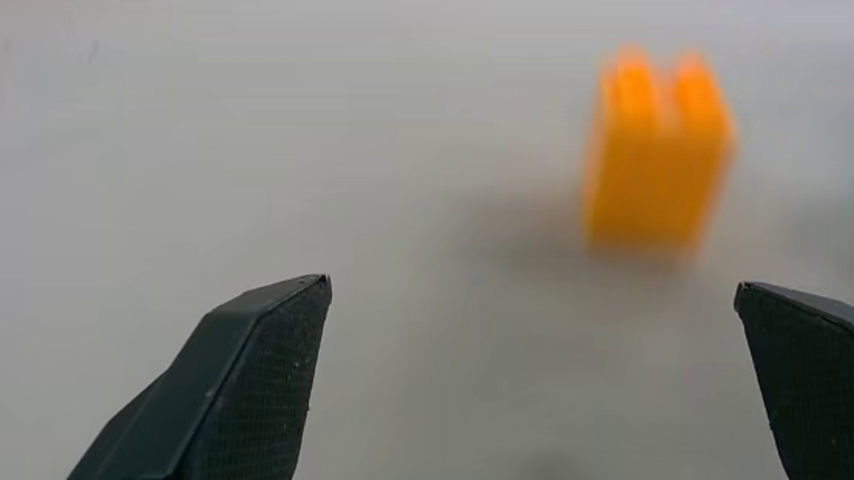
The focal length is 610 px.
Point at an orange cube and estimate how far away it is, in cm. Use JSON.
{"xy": [664, 133], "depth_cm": 15.4}
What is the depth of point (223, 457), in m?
0.063
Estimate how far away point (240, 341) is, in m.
0.070
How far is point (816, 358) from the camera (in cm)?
7.9
